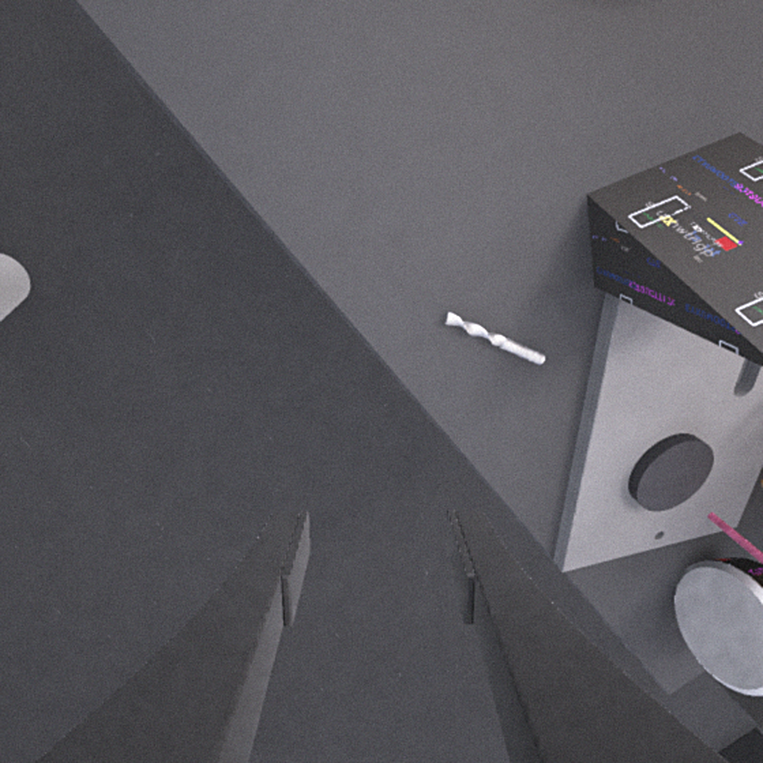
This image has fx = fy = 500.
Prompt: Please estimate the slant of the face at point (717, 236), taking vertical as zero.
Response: About 24°.

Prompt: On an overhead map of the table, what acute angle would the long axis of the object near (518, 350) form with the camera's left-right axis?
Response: About 28°.

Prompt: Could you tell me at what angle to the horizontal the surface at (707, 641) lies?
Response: About 90°.

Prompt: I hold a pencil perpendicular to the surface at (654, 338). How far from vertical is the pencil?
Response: About 0°.

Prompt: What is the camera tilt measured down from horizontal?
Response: About 58°.

